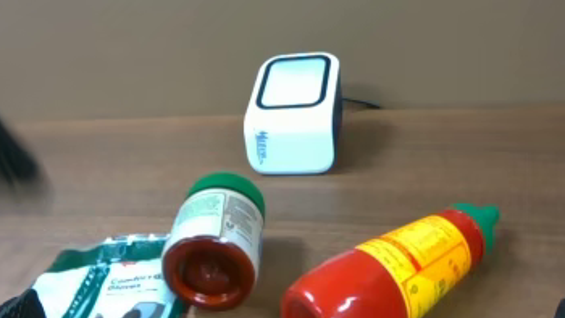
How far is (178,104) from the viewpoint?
71.0 centimetres

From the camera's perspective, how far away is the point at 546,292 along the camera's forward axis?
1.095 feet

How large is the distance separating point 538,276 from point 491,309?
4.5 cm

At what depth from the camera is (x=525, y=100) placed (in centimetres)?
57.6

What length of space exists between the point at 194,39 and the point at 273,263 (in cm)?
35.3

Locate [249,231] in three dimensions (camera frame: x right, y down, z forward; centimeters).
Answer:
(-2.2, 4.9, 36.3)

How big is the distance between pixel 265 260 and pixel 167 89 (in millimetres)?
367

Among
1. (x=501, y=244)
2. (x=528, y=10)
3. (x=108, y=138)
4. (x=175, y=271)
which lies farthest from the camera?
(x=108, y=138)

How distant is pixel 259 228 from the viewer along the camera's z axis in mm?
379

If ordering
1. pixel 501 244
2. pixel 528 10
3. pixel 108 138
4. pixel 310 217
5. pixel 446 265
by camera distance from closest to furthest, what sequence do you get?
pixel 446 265
pixel 501 244
pixel 310 217
pixel 528 10
pixel 108 138

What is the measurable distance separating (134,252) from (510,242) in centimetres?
28.8

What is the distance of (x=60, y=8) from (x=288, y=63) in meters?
0.336

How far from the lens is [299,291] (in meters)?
0.288

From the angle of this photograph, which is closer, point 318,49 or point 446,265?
point 446,265

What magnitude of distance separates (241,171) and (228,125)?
0.409 ft

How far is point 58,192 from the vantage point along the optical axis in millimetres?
573

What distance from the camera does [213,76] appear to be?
0.673 metres

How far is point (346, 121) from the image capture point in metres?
0.610

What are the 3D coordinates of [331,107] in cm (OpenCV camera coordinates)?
(4.7, -5.0, 49.8)

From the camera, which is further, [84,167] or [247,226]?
[84,167]

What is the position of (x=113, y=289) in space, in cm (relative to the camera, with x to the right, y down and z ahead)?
(-12.1, 9.4, 38.5)

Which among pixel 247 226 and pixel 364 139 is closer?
pixel 247 226

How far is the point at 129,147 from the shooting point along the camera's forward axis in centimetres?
64.7
